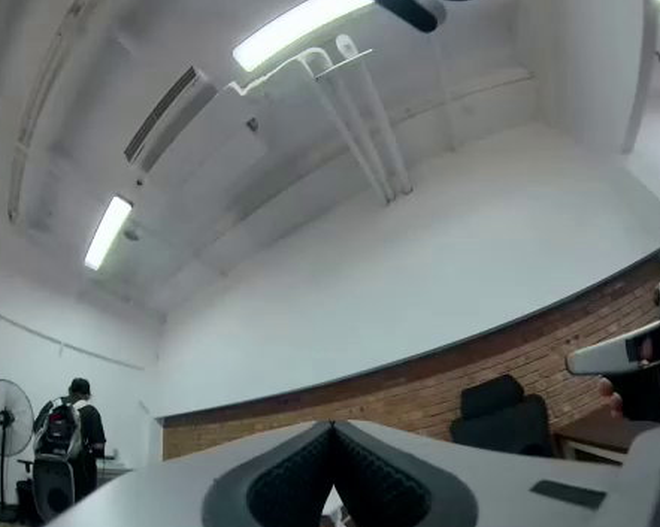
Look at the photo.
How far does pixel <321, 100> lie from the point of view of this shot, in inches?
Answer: The distance from the camera to pixel <321, 100> is 52.5 inches.
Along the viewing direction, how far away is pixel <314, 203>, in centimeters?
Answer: Pixel <314, 203> lies at roughly 234.2 centimeters from the camera.
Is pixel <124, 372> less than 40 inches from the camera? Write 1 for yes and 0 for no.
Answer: 0
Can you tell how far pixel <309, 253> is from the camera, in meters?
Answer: The range from the camera to pixel <309, 253> is 2.166 meters.
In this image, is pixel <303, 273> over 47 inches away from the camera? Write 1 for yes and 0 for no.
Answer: 1
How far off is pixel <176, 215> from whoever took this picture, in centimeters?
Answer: Along the camera's viewing axis, pixel <176, 215> is 220.1 centimeters out.
